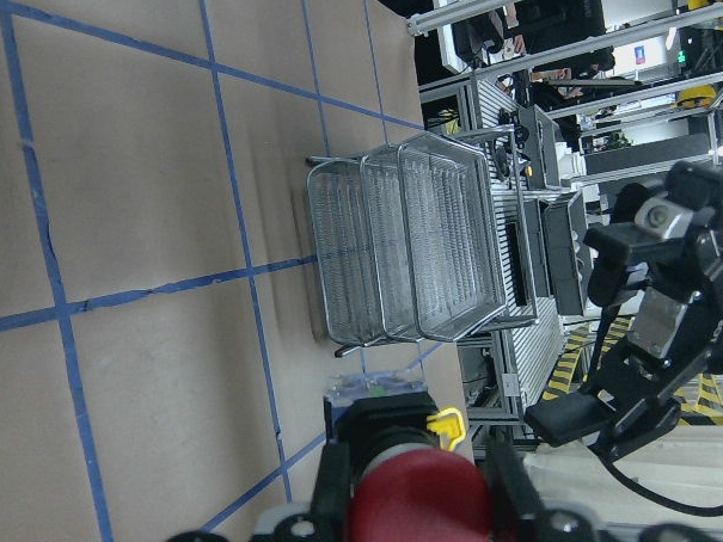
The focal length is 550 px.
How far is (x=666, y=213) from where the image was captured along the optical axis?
238 millimetres

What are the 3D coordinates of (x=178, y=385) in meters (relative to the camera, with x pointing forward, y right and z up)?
(0.535, -0.175, -0.110)

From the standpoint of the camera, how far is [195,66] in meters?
0.61

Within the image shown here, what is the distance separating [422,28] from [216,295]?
895 millimetres

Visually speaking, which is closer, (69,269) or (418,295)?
(69,269)

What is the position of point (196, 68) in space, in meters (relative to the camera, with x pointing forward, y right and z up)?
(0.607, -0.179, 0.220)

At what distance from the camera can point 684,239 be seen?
0.24 m

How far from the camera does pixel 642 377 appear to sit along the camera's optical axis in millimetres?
283

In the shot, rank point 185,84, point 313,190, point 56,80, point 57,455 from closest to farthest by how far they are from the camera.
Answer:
point 57,455
point 56,80
point 185,84
point 313,190

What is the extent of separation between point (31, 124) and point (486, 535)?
0.45 m

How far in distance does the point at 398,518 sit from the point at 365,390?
62 millimetres

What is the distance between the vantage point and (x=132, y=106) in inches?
20.58

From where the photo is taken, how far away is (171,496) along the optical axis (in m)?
0.51

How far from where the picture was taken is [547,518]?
0.11 meters

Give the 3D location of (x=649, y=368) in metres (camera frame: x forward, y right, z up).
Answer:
(0.282, 0.148, -0.050)

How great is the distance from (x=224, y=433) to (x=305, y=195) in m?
0.35

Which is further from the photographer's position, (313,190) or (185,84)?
(313,190)

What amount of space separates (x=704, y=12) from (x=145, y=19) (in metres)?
1.35

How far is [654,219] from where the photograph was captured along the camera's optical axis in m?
0.24

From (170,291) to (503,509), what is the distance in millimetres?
466

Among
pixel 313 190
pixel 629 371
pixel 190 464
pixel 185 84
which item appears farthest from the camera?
pixel 313 190

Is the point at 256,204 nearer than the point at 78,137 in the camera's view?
No

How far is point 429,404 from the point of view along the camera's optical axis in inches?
6.87
